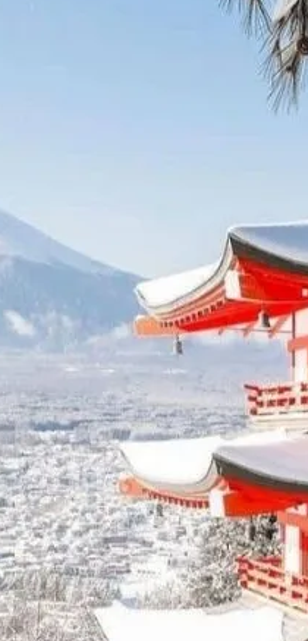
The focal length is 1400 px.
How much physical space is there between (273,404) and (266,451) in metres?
1.32

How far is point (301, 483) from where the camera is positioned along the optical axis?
958 centimetres

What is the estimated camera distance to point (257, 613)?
11.6 m

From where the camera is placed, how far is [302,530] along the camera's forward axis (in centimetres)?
1129

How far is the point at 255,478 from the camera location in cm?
981

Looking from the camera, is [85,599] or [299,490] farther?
[85,599]

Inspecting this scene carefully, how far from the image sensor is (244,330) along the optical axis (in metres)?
13.0

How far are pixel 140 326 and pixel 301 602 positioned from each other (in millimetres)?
4177

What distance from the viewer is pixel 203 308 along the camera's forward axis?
38.6 ft

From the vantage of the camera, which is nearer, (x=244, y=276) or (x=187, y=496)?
(x=244, y=276)

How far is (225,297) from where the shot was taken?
1095 centimetres

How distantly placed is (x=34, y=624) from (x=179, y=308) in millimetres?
33366

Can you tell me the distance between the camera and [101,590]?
6496 centimetres

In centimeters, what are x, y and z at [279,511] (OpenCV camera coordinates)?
(98, 149, 1092)

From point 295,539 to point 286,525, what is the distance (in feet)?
0.82

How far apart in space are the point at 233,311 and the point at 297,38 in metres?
8.48

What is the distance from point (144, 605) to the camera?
5062cm

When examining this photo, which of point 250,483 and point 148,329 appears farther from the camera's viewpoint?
point 148,329

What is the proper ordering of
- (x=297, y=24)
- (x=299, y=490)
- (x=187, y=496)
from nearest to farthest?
(x=297, y=24), (x=299, y=490), (x=187, y=496)

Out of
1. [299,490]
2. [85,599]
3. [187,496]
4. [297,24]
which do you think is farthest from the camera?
[85,599]

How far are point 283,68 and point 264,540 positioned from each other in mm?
28313

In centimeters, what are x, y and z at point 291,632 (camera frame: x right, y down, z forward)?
(102, 233, 1046)

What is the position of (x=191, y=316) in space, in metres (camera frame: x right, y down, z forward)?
(0.33, -0.04, 12.46)
